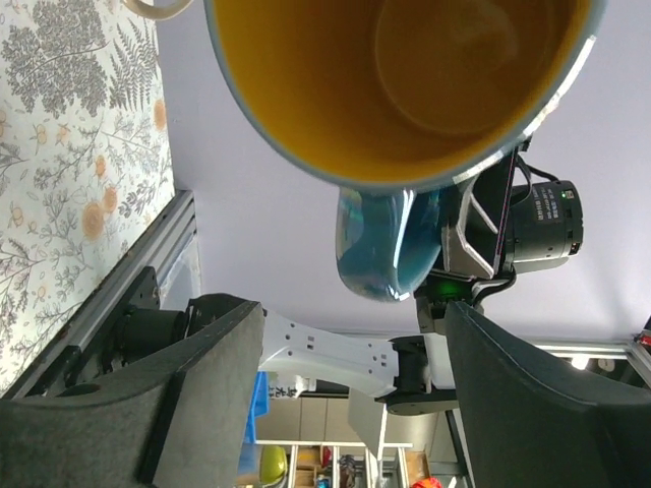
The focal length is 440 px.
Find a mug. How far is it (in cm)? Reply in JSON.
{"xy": [394, 90], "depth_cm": 17.0}
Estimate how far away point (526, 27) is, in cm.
14.9
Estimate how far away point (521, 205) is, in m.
0.30
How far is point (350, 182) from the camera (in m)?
0.10
